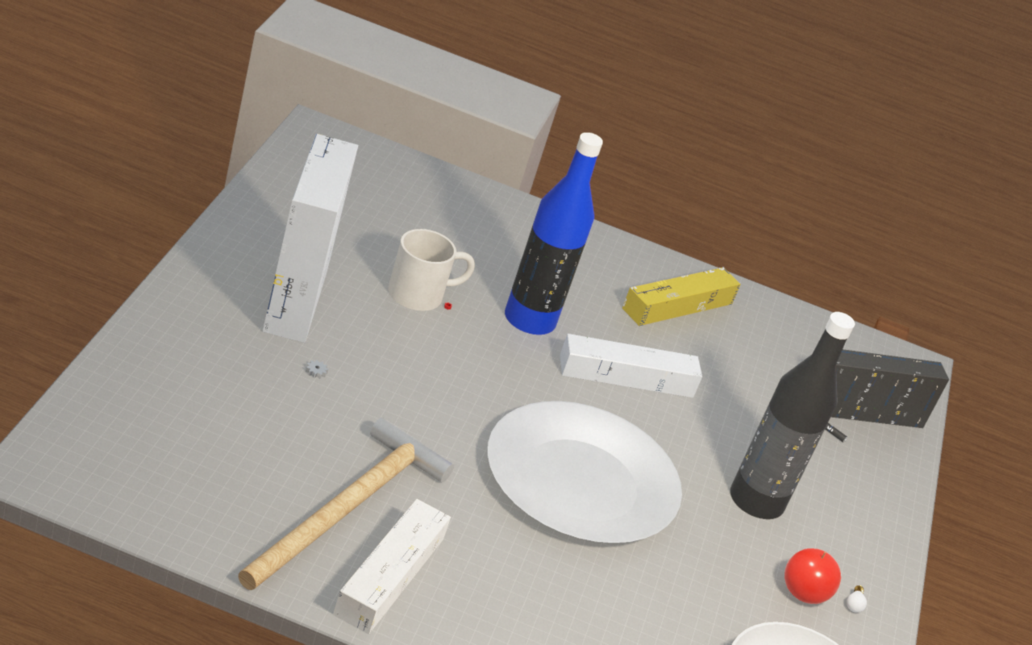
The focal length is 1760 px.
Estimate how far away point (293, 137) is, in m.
2.67
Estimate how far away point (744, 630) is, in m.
2.02
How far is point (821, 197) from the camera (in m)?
4.73
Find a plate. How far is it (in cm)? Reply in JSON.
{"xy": [584, 472], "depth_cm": 222.8}
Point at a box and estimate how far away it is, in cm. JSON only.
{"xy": [888, 389], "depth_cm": 244.4}
